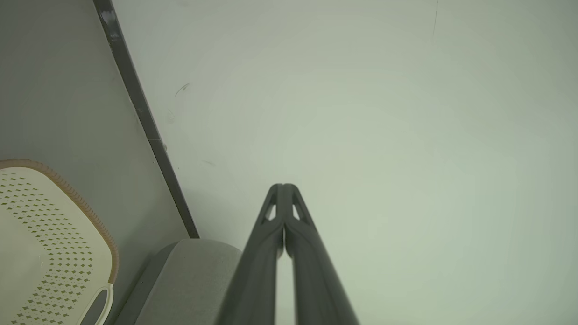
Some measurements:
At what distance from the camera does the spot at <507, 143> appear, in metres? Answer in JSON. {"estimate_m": 0.739}
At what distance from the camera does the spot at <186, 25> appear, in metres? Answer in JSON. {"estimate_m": 0.601}
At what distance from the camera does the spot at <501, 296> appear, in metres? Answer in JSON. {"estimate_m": 1.207}
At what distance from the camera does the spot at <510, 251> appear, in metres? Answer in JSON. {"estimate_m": 1.020}
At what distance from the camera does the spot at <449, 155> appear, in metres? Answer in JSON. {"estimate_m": 0.776}
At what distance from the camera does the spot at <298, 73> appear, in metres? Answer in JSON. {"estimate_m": 0.666}
